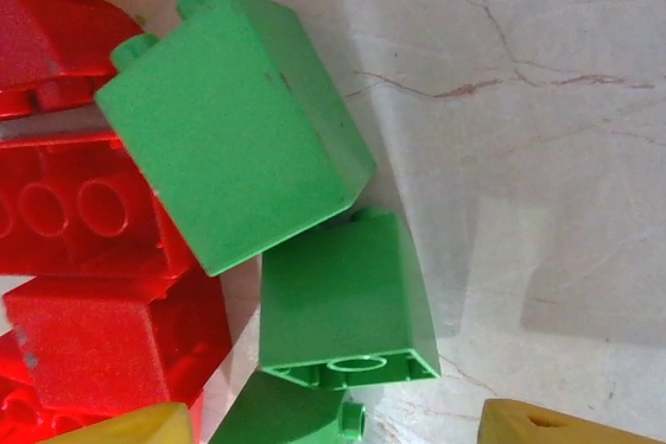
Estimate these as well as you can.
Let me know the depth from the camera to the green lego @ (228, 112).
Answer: About 7.5 cm from the camera.
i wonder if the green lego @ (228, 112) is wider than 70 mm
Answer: no
